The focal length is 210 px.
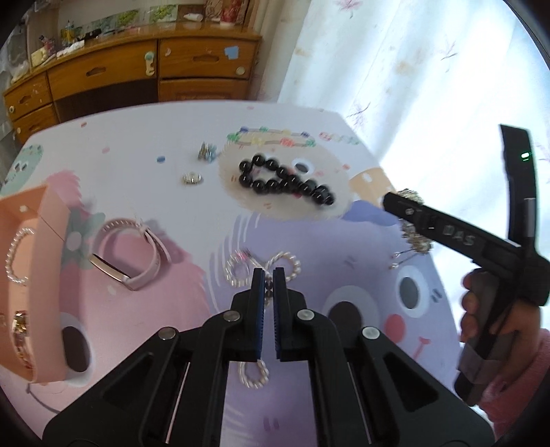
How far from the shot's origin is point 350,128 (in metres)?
0.383

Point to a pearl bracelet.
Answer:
(15,254)

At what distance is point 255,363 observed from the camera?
5.35 inches

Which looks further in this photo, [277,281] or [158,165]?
[158,165]

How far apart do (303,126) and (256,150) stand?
0.121 m

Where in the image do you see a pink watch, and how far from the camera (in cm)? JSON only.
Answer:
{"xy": [132, 251], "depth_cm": 15.9}

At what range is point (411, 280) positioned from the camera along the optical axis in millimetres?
215

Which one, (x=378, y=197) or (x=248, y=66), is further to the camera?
(x=248, y=66)

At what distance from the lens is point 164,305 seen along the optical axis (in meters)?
0.144

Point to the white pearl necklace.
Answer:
(288,262)

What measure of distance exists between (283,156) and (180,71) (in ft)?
2.051

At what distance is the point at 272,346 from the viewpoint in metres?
0.147

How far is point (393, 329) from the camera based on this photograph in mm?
174

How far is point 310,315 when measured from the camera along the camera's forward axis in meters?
0.073

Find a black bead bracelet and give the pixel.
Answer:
(285, 181)

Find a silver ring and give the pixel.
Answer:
(193, 178)

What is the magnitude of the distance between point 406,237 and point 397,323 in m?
0.099

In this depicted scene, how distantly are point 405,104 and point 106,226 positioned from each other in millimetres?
422

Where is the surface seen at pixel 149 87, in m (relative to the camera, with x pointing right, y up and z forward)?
(-0.443, 0.475, 0.582)

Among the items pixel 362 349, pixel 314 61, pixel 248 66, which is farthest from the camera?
pixel 248 66

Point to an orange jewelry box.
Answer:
[31, 261]

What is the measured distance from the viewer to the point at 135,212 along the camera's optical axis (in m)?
0.180

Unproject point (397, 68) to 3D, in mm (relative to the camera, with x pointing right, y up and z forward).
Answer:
(203, 233, 228)
